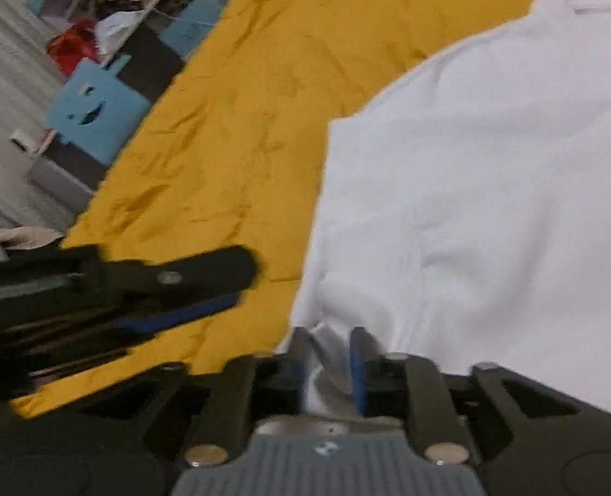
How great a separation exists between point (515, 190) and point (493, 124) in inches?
1.56

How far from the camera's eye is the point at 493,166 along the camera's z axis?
15.9 cm

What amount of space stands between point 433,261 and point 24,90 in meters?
3.183

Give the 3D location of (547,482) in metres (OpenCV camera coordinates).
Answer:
(0.035, 0.035, 0.046)

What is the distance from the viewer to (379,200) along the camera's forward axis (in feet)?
0.617

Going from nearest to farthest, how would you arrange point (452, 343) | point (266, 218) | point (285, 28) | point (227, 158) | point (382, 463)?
point (382, 463) → point (452, 343) → point (266, 218) → point (227, 158) → point (285, 28)

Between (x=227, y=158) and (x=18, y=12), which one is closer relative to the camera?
(x=227, y=158)

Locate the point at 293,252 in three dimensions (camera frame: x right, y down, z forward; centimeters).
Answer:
(-0.7, 0.3, 24.7)

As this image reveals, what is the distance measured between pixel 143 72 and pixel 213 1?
28.42 inches

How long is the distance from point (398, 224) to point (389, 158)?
42mm

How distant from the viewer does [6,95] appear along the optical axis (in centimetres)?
219.2

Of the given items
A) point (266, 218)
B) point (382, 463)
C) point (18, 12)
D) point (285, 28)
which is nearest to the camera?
point (382, 463)

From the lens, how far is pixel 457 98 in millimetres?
190

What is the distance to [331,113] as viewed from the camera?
0.308m

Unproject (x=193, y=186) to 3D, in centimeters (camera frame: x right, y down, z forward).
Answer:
(-12.0, -6.5, 42.5)

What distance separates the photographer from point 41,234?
1963 mm

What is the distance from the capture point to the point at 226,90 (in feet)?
1.788

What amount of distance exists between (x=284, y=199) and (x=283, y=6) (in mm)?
588

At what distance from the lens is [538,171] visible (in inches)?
5.62

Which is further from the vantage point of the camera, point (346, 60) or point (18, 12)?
point (18, 12)

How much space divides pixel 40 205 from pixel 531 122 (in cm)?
292.5

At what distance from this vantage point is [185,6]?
5.789 feet
